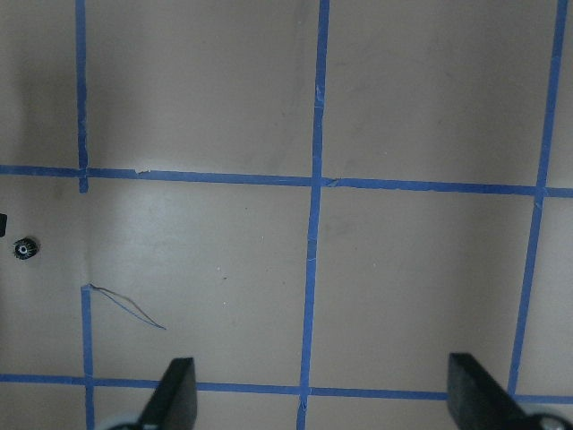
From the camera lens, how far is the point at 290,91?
426 mm

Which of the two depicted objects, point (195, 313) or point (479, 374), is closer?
point (479, 374)

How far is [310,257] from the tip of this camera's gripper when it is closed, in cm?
29.5

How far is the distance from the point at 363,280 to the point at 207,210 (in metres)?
0.186

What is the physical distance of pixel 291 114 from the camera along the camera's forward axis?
43.0 cm

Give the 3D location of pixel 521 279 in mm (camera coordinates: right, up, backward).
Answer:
(257, -71, -458)

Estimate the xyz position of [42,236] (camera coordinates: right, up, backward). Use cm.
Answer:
(-26.7, -2.4, -45.2)

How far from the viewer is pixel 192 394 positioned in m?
0.140

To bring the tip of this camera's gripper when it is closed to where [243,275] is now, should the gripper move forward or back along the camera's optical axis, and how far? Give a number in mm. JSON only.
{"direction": "forward", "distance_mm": 298}

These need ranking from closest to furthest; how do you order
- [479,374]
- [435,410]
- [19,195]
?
[479,374] → [19,195] → [435,410]

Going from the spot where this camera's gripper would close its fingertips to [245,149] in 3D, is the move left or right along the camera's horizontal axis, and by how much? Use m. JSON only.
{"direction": "left", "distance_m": 0.056}

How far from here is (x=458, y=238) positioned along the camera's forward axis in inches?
17.74

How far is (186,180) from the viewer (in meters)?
0.441

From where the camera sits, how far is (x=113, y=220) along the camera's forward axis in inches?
17.65

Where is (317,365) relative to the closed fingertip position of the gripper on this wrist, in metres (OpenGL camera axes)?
(0.021, -0.114, -0.314)

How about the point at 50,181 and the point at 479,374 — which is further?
the point at 50,181

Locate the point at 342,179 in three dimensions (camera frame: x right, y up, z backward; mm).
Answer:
(57, 37, -441)

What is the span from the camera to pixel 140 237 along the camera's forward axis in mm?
451

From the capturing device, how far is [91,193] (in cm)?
44.4

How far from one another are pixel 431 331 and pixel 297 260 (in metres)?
0.171

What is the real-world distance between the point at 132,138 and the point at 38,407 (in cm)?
33.5

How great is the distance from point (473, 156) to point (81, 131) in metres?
0.410

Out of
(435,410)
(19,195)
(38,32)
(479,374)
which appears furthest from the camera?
(435,410)

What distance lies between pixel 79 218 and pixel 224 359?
22.3 centimetres

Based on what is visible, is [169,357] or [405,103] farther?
[169,357]

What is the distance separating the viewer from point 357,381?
0.478 metres

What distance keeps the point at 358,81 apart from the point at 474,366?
0.346 m
